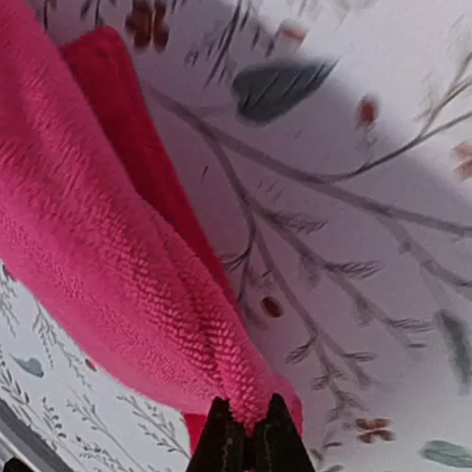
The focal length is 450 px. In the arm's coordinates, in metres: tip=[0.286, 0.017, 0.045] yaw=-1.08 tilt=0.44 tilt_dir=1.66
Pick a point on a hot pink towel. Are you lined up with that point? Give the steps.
Hot pink towel: at (54, 160)
Where the gripper would land: (313, 303)
Error right in the picture: about -0.066 m
Error up in the picture: about 0.051 m
Picture right, in the arm's axes = (cos(yaw), sin(yaw)) = (cos(-1.08), sin(-1.08)) = (0.471, -0.882)
Picture up, in the arm's axes = (-sin(yaw), cos(yaw)) = (0.882, 0.471)
Move = error right * picture right + error up * picture up = -0.066 * (0.471, -0.882) + 0.051 * (0.882, 0.471) = (0.014, 0.082) m
Target = tip + move = (0.286, 0.017) + (0.014, 0.082) = (0.300, 0.099) m
Length of the move = sqrt(0.014^2 + 0.082^2) = 0.083 m
Lined up (within 0.02 m)? 0.083 >= 0.02, so no
